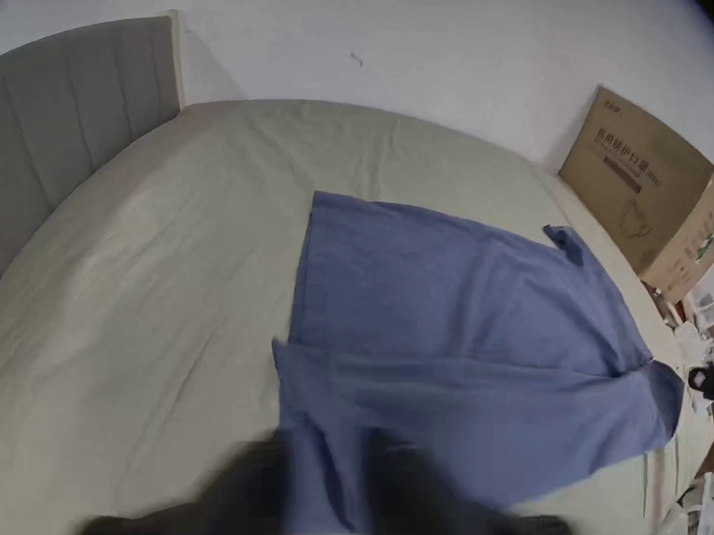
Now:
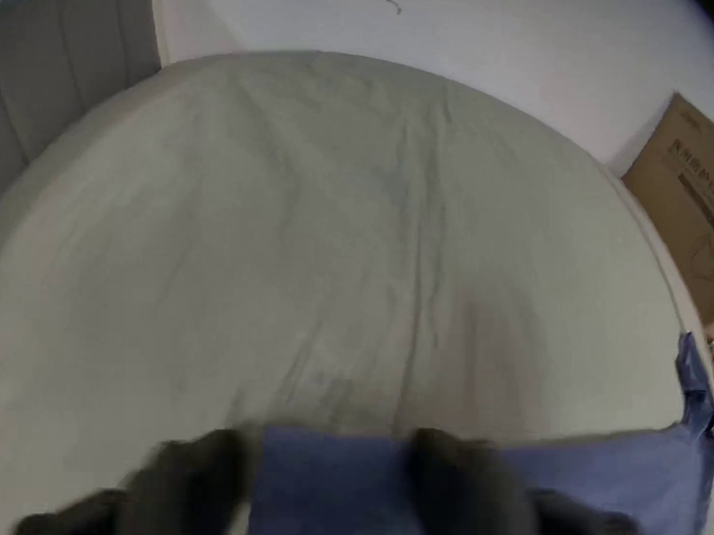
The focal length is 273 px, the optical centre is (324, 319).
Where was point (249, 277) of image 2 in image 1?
[304, 214]
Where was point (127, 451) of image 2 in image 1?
[259, 264]
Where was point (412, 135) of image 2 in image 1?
[370, 161]
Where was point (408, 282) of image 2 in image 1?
[367, 216]
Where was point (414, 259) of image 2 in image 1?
[369, 210]
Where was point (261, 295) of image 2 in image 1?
[310, 219]
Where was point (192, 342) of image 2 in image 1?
[285, 231]
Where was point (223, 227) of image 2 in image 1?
[287, 199]
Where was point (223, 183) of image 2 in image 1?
[280, 183]
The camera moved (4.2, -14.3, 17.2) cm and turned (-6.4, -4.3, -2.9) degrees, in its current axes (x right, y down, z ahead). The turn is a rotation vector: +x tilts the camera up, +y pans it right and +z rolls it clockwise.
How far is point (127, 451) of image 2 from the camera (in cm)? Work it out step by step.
Match in image 1: (259, 264)
Lens distortion: too large to triangulate
Estimated depth: about 8.8 cm
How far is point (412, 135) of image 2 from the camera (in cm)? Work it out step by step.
Match in image 1: (370, 161)
Lens distortion: too large to triangulate
Estimated depth: about 21.7 cm
